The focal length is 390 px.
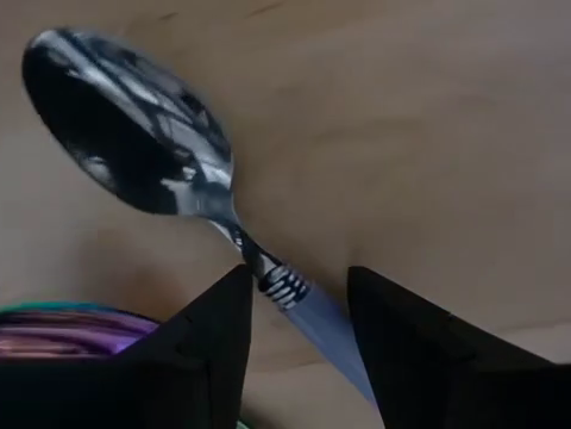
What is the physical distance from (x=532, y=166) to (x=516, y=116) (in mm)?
14

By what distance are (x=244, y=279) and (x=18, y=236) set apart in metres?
0.070

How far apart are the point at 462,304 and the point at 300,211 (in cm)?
5.6

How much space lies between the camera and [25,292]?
115 mm

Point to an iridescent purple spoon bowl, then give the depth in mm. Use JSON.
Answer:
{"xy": [55, 334], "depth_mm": 110}

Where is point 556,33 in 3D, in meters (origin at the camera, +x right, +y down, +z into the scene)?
(0.058, -0.039, 0.085)

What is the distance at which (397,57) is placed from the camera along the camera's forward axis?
87 millimetres

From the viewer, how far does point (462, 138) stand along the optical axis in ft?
0.309

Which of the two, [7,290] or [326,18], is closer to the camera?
[326,18]

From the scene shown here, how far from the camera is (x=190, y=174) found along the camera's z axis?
0.091m

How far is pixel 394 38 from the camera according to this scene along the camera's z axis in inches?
3.37

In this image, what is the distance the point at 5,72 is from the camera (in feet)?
0.294

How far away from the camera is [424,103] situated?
0.299 feet

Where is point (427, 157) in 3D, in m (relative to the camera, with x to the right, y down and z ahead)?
(0.035, -0.014, 0.096)

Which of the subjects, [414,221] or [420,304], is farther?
[414,221]

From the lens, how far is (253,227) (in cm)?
10.5

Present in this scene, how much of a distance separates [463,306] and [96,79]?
0.113 m

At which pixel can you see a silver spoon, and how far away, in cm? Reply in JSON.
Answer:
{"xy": [132, 125], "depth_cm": 8.6}

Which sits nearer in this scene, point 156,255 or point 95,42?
point 95,42
